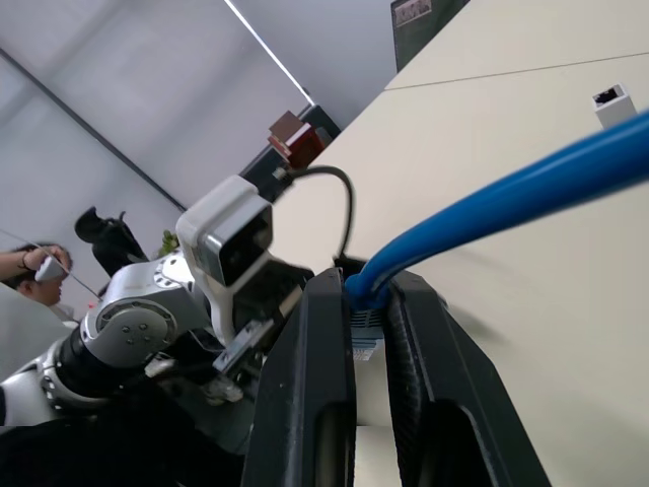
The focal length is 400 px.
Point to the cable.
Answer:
(507,194)

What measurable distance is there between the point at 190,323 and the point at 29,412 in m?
0.143

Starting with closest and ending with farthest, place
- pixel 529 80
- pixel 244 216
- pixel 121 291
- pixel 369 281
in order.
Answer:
pixel 369 281, pixel 244 216, pixel 121 291, pixel 529 80

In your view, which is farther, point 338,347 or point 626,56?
point 626,56

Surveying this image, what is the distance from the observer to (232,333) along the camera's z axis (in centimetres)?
22.9

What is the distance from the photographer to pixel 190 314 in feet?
0.910

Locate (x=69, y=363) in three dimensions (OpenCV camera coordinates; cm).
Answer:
(-18.3, 8.5, 28.7)

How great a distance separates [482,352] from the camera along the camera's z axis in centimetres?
6.7

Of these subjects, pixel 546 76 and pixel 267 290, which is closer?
pixel 267 290

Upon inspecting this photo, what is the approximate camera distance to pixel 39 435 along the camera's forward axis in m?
0.294

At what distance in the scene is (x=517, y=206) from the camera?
0.052 m

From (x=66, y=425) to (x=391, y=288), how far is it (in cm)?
33.7

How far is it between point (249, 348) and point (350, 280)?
5.75 inches

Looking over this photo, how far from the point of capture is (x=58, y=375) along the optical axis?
11.58 inches

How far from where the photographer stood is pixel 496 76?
41.4 centimetres

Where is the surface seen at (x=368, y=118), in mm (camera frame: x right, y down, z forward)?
(73, -197, 613)

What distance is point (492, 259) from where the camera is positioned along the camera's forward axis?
0.257m

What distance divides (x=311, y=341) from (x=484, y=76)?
0.458 metres
